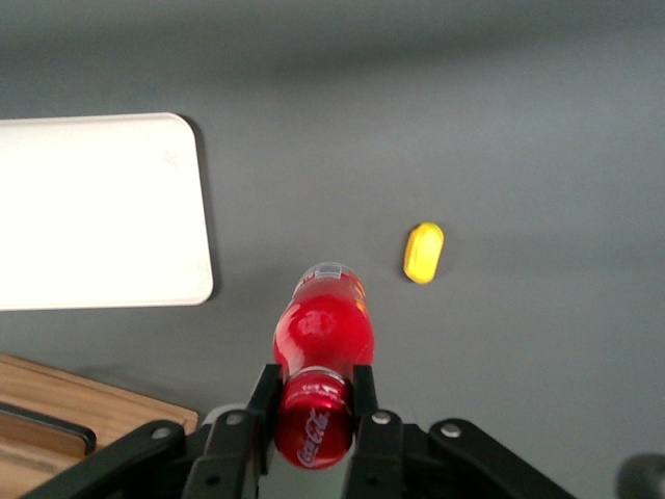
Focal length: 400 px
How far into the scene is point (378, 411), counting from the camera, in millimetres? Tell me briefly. 111 millimeters or so.
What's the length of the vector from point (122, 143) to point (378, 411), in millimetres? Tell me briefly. 550 millimeters
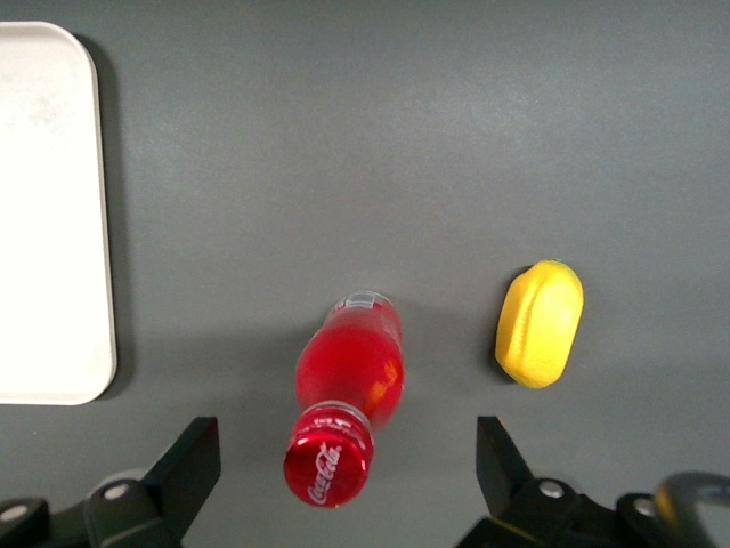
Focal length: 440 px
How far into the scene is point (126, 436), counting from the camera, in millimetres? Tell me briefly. 332 millimeters or so.
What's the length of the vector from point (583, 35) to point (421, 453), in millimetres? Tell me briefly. 310 millimeters
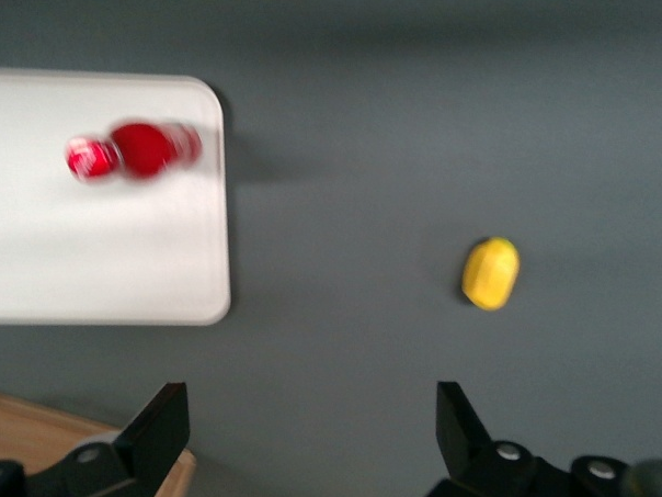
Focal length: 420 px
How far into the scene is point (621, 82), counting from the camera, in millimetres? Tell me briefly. 454 millimeters or so.
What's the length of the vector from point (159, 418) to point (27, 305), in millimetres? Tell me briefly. 470 millimeters
